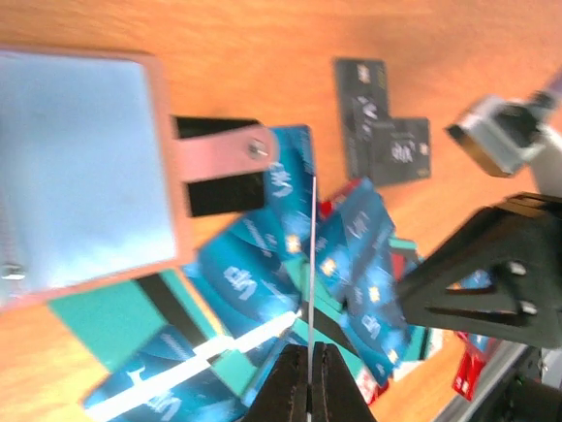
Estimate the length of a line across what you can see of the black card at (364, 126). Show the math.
Real size ≈ 8.4 cm
Edge pixels: (359, 60), (369, 174)
Size in the image = √((369 − 359)² + (174 − 60)²) = 114 px
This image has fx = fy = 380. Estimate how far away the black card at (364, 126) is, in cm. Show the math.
Depth = focal length × real size ÷ size in the image = 380 × 8.4 ÷ 114 = 28.0 cm
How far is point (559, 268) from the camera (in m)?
0.18
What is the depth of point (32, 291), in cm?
15.7
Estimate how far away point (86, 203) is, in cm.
16.3
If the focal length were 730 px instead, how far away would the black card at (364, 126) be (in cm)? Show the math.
Depth = focal length × real size ÷ size in the image = 730 × 8.4 ÷ 114 = 53.8 cm
